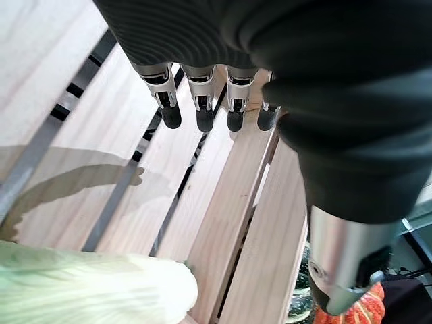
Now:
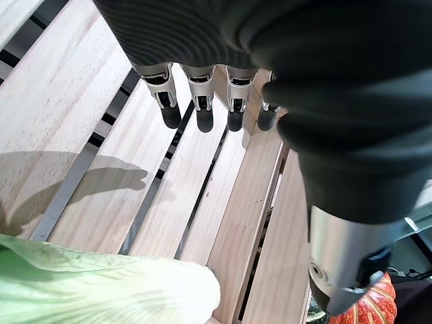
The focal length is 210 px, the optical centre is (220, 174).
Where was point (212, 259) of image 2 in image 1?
[192, 255]
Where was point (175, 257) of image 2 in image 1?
[151, 252]
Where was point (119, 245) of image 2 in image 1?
[85, 238]
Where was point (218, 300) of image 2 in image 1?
[195, 298]
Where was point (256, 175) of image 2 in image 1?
[244, 168]
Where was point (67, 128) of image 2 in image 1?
[17, 107]
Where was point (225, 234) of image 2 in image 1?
[208, 229]
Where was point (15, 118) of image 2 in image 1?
out of view
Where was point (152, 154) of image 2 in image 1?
[123, 141]
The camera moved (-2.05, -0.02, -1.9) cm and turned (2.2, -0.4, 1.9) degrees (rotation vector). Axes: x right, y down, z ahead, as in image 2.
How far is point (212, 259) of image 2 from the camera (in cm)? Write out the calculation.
Same point in image 1: (192, 255)
Lens distortion: small
Corrected for the turn = (192, 255) rotated by (-2.2, 0.4, -1.9) degrees = (196, 265)
Shift in x = 196 - 212 = -16 px
Pixels from centre = 196 - 220 = -24 px
Depth = (focal length · move right - pixels from centre · move ahead) / shift = (210 · (-2.05) - (-24) · (-1.9)) / (-16) = (-430.5 - 45.6) / (-16) = -476.1 / (-16) = 29.8 cm
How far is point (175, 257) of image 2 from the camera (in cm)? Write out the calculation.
Same point in image 1: (151, 252)
Lens distortion: small
Corrected for the turn = (151, 252) rotated by (-2.2, 0.4, -1.9) degrees = (154, 263)
Shift in x = 154 - 175 = -21 px
Pixels from centre = 154 - 220 = -66 px
Depth = (focal length · move right - pixels from centre · move ahead) / shift = (210 · (-2.05) - (-66) · (-1.9)) / (-21) = (-430.5 - 125.4) / (-21) = -555.9 / (-21) = 26.5 cm
